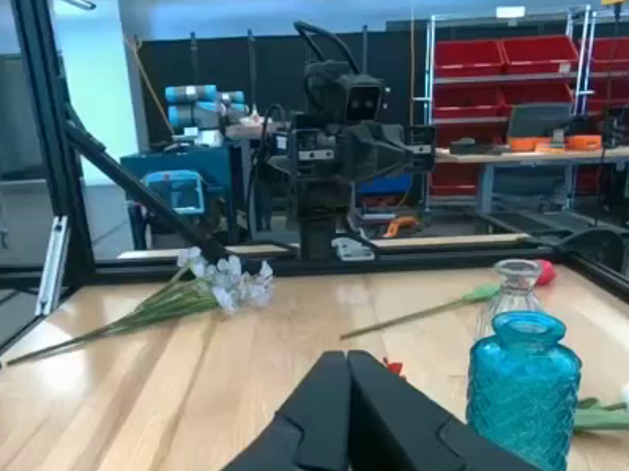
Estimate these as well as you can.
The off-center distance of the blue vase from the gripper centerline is 0.097 m to the right.
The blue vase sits 0.246 m from the camera.
